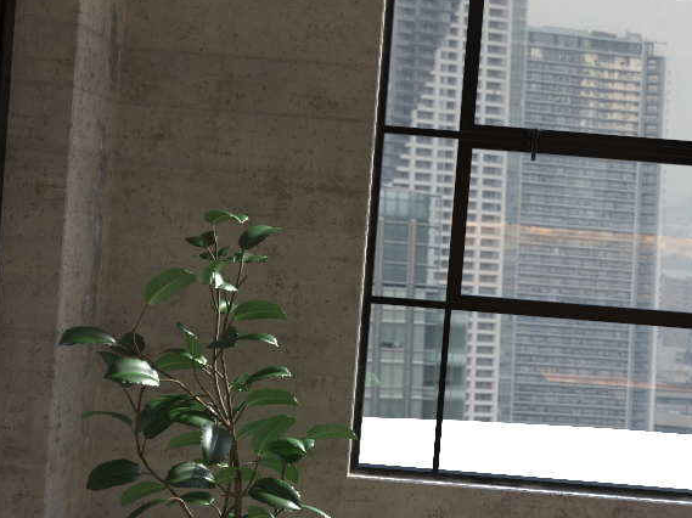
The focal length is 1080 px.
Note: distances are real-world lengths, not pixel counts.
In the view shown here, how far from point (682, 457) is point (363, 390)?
120cm

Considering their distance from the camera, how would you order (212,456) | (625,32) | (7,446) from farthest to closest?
(625,32) → (7,446) → (212,456)

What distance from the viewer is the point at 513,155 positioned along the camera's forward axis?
3903 mm

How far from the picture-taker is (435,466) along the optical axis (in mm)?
3953

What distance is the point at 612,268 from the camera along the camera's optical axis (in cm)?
388

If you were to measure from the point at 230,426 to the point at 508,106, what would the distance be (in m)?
1.52

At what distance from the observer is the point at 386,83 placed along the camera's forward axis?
3.91 metres

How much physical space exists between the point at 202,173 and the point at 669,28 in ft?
5.81

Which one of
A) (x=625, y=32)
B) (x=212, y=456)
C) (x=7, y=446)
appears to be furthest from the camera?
(x=625, y=32)

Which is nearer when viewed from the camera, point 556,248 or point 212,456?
point 212,456

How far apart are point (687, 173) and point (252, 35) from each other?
5.42ft

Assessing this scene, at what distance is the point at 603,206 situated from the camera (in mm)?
3877

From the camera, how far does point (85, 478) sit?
3955 mm

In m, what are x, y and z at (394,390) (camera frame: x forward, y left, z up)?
(3.97, -0.18, -0.49)

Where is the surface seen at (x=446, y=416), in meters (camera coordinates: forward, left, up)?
(3.95, -0.37, -0.58)

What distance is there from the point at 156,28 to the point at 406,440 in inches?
68.7

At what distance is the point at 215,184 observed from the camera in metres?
3.94

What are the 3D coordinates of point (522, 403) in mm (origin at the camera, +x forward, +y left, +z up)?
(3924, -648, -530)

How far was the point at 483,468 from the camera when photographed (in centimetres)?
394

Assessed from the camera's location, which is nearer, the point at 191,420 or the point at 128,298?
the point at 191,420

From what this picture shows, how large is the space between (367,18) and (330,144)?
0.47 meters

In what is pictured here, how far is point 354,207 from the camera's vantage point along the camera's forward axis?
389cm

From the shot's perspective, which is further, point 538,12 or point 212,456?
point 538,12
